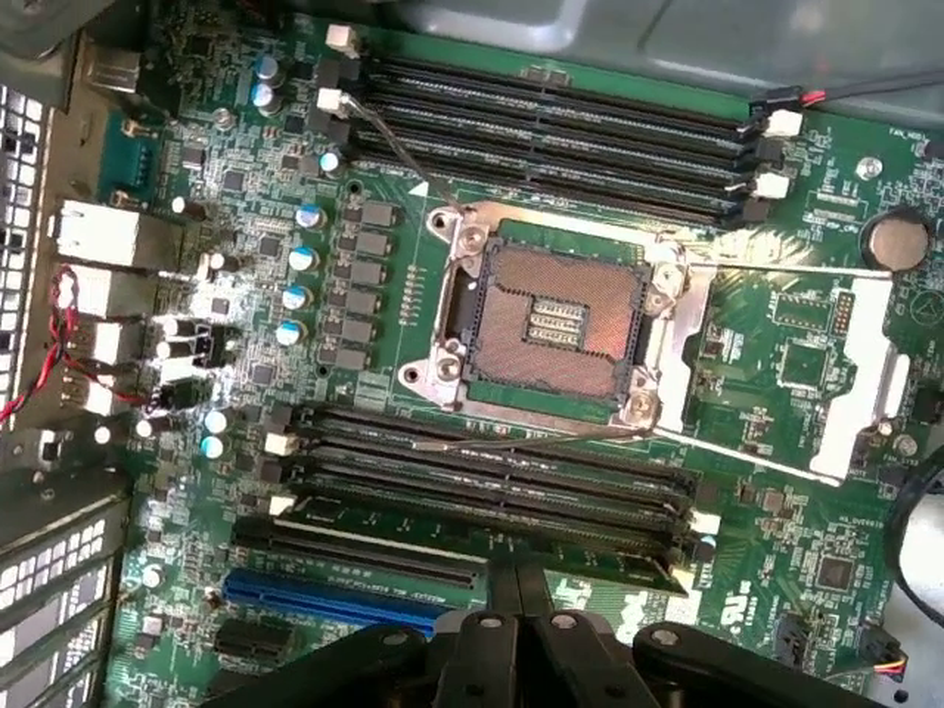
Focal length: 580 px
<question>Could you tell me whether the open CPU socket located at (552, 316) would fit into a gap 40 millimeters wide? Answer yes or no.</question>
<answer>no</answer>
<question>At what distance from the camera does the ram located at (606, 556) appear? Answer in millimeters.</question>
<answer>Looks like 206 millimeters.</answer>
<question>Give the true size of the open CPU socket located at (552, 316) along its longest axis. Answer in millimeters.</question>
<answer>Looks like 140 millimeters.</answer>
